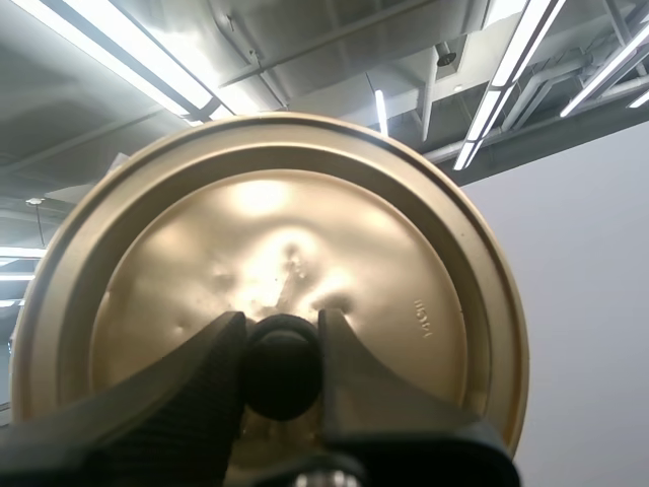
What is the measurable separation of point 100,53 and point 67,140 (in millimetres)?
1755

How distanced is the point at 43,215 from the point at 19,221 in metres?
0.202

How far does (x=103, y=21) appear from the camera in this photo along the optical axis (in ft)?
3.143

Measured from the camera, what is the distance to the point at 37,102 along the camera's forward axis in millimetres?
2098

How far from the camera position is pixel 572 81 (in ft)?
10.537

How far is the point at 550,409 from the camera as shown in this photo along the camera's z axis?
39.5cm

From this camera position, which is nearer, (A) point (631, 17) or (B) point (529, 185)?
(B) point (529, 185)

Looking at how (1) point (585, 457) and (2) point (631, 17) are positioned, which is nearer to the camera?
(1) point (585, 457)

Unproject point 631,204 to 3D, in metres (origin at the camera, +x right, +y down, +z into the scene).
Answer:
(0.306, -0.033, 0.397)

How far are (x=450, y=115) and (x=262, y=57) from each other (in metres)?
2.393

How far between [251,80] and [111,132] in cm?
103.3

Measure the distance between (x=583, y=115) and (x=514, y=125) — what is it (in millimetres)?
586

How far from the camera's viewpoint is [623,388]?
0.390 m

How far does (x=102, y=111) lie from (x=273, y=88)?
39.38 inches

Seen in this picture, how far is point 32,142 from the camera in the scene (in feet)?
7.859

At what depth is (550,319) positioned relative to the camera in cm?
40.6

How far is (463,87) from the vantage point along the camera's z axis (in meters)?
3.154

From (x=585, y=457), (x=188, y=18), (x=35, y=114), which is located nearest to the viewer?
(x=585, y=457)

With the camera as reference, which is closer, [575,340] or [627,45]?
[575,340]

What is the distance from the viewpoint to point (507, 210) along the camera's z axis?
16.68 inches

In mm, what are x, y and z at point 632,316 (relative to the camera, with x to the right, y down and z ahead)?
(306, 79, 395)

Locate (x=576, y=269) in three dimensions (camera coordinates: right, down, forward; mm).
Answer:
(254, 33, 403)

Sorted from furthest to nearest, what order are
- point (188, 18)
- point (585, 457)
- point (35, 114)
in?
point (35, 114) > point (188, 18) > point (585, 457)
